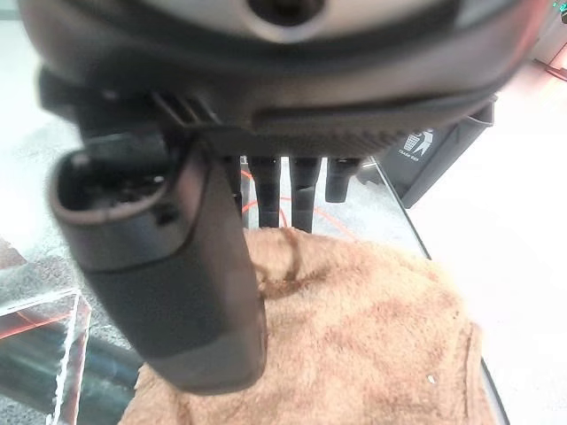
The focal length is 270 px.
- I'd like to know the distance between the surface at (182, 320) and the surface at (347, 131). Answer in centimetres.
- Around 5.9 cm
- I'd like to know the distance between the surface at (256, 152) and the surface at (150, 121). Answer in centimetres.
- Around 2.5 cm
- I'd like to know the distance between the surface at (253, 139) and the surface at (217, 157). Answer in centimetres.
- Around 1.0 cm
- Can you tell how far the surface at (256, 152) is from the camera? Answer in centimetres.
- Around 6.8 cm
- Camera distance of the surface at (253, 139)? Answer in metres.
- Around 0.062 m
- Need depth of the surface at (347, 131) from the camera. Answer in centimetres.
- Around 5.9 cm
